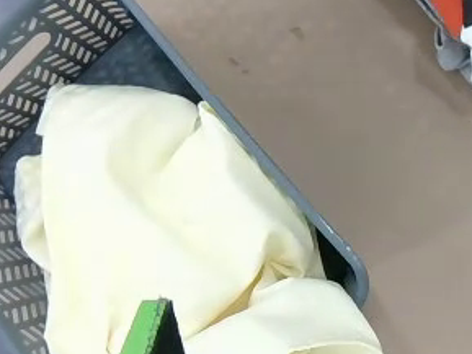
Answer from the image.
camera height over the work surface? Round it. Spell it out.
nineteen inches
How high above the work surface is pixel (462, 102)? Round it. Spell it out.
zero inches
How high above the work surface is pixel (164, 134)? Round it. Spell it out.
three inches
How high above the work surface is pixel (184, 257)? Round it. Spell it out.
four inches
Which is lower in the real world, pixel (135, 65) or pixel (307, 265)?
pixel (135, 65)
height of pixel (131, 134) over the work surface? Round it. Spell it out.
three inches
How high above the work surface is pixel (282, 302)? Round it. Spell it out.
six inches
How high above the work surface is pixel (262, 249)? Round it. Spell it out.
four inches
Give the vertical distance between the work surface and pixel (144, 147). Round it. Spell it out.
three inches
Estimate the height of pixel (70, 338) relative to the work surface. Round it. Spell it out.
four inches
